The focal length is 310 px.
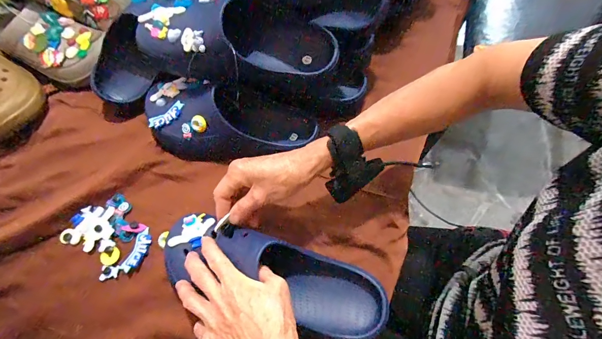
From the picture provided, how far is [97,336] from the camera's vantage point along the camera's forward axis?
0.38 metres

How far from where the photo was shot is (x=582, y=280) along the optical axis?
196 mm

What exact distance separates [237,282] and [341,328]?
133 mm

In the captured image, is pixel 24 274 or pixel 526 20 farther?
pixel 526 20

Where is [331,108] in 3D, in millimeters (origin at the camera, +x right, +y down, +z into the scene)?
(49, -97, 491)

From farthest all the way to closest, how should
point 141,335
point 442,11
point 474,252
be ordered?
1. point 442,11
2. point 474,252
3. point 141,335

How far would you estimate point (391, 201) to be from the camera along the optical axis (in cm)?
44.5

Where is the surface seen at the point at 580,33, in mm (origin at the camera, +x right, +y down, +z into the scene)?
(222, -108, 245)

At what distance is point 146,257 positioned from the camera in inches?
16.79

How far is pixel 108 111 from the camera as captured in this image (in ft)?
1.73

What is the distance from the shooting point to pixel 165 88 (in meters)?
0.48

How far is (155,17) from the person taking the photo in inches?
16.28

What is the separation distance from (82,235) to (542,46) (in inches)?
22.84

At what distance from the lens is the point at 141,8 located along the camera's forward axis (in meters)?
0.47

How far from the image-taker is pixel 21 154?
50.2 cm

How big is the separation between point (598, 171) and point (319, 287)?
0.929 feet

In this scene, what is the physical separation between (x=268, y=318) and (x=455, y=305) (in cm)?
25.9

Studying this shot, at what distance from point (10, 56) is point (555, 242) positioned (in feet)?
2.75

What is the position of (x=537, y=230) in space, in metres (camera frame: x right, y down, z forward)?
(0.181, 0.046, 0.235)

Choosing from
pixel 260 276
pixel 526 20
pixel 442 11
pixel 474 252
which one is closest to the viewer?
pixel 260 276

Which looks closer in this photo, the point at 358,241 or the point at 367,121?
the point at 367,121

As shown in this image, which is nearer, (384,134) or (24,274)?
(384,134)

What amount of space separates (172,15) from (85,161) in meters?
0.27
